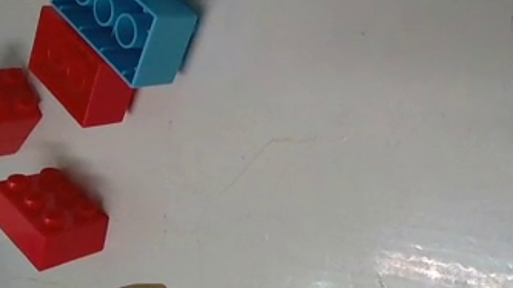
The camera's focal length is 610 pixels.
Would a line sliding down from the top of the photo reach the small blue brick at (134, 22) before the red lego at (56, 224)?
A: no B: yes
B: yes
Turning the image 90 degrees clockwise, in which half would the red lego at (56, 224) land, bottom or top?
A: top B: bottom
A: top
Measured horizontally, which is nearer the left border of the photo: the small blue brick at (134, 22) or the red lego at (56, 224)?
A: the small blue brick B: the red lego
B: the red lego
